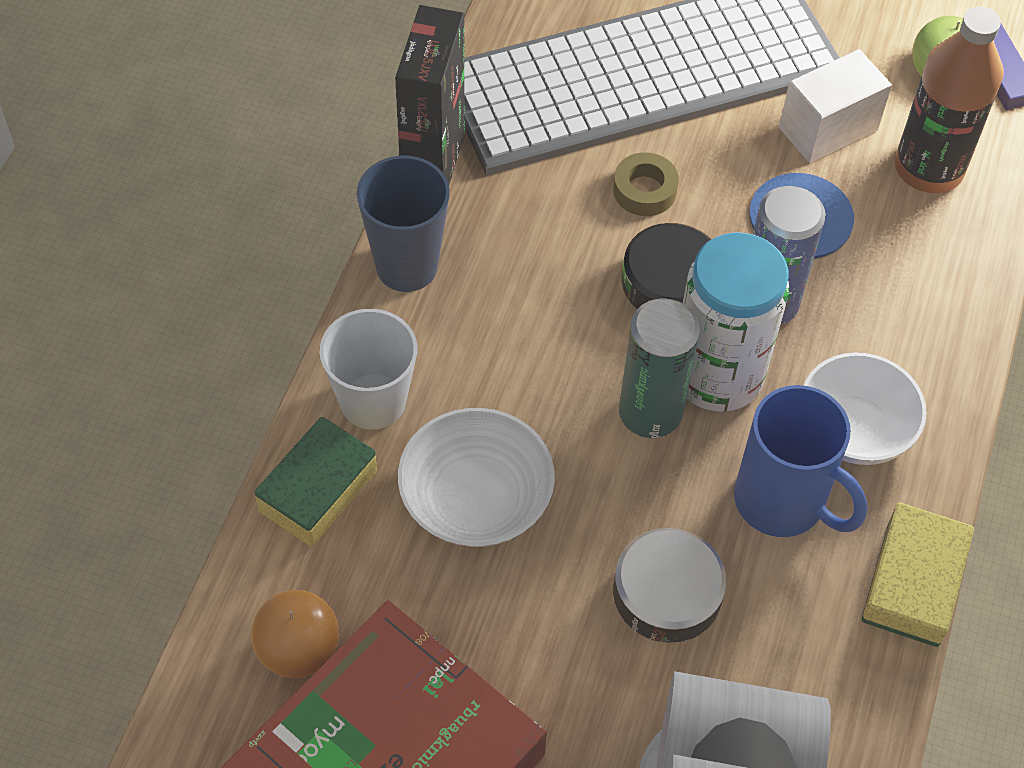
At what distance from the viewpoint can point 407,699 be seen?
1271mm

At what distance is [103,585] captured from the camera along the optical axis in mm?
2358

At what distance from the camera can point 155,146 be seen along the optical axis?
274.8 cm

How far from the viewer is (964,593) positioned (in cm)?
238.0

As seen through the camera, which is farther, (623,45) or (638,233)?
(623,45)

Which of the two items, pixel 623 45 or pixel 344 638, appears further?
pixel 623 45

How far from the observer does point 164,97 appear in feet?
9.19

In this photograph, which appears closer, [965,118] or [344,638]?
[344,638]

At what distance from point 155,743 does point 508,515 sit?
32.3 cm

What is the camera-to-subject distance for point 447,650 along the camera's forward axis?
1.29 metres

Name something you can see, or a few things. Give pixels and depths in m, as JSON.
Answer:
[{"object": "bottle", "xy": [951, 105], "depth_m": 1.485}, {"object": "box", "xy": [432, 89], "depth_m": 1.436}]

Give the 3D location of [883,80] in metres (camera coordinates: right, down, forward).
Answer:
(0.331, -0.270, 1.566)

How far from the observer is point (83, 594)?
235.1cm

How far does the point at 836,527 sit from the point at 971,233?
1.140 feet

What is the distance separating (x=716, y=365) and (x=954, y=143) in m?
0.32

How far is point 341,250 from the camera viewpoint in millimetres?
2652

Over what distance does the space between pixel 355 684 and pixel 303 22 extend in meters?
1.82

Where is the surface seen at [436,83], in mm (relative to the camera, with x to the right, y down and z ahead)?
(-61, -244, 1430)
